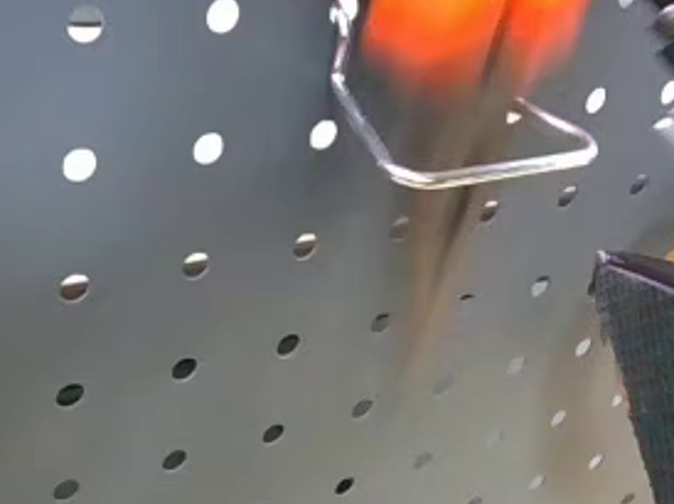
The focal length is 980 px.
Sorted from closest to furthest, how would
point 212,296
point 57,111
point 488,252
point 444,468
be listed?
1. point 57,111
2. point 212,296
3. point 488,252
4. point 444,468

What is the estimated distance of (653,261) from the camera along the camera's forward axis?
0.104m

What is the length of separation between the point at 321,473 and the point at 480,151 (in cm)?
8.5

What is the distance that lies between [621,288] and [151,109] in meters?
0.078

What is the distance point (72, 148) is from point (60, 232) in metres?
0.015

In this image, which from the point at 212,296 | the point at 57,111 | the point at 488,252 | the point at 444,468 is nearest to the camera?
the point at 57,111

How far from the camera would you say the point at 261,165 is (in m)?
0.168

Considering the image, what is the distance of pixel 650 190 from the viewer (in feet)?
0.780

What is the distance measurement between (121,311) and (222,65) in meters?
0.048

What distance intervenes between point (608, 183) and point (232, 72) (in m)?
0.106

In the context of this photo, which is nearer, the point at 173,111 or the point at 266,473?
the point at 173,111

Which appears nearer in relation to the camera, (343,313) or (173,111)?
(173,111)

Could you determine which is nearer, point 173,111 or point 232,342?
point 173,111

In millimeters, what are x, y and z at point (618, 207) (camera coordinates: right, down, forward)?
(64, -11, 234)

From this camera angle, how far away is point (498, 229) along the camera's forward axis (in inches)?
8.41

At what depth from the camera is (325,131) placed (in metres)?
0.172

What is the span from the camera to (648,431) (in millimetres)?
102

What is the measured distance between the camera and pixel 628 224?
9.50 inches

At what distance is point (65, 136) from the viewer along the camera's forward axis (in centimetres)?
14.4

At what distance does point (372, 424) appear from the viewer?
8.99 inches

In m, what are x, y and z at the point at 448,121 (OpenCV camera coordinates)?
(0.020, -0.024, 0.184)

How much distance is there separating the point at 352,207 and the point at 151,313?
4.3cm

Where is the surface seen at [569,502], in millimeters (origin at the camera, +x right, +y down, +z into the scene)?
(67, 74, 303)
